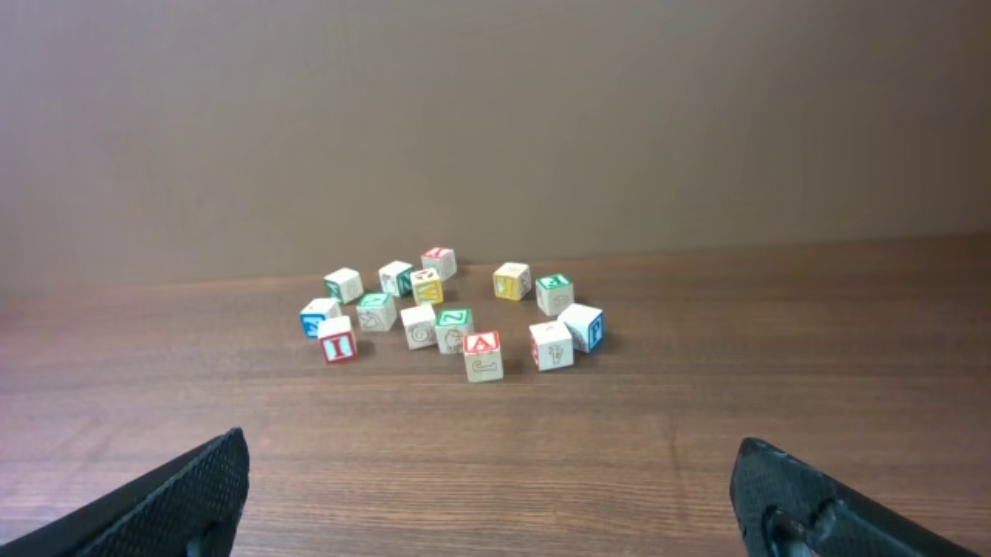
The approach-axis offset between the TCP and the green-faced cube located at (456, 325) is thirty-three centimetres.
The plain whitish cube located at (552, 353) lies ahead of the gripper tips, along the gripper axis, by twenty-eight centimetres.
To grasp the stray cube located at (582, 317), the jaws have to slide right.
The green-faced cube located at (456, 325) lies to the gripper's left.
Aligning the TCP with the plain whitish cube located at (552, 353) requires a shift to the right.
